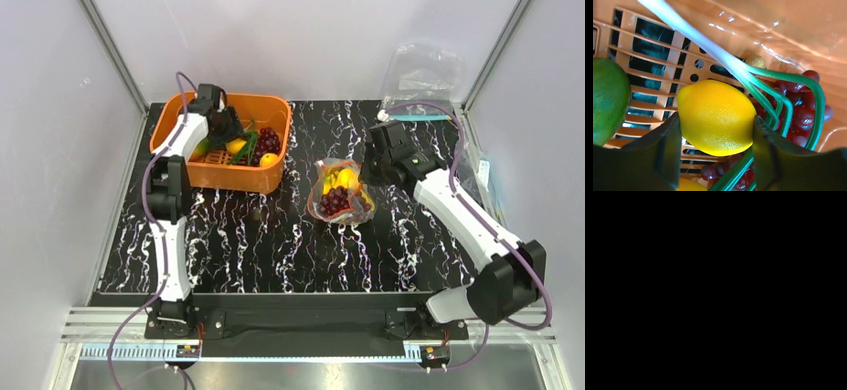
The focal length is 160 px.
Using depth, how far is the spot at (714,36) from the yellow lemon at (716,117) in metres? Format: JSON
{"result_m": 0.081}
In this photo, does the yellow lemon at (716,117) lie less than 0.06 metres from the point the shot was taken from? Format: JSON
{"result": false}
Determine whether the spot at (720,152) is positioned farther from the camera than the spot at (645,84). Format: JSON
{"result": false}
Tell me how far into the scene the spot at (627,84) sits, measured from the camera. Report lengths in metres. Format: JSON
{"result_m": 0.126}
Tell me which of the spot at (609,78) and the spot at (630,50) sits nearer to the lens. Format: JSON
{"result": "spot at (609,78)"}
From the camera's point of view, is the spot at (714,36) more than 0.3 metres away? Format: JSON
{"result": false}
In this picture, how far from the camera is the spot at (647,62) in metres? Format: JSON
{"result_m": 0.147}
